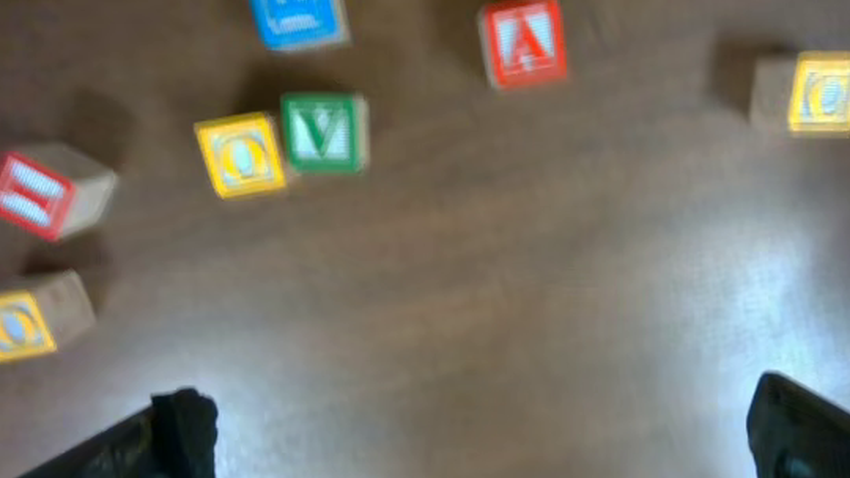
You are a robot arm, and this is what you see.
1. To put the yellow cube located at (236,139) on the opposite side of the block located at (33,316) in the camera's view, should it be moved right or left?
Left.
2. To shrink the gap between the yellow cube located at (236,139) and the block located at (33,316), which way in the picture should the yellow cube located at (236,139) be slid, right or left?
Left.
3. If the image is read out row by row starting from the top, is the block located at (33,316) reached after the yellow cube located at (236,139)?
Yes.
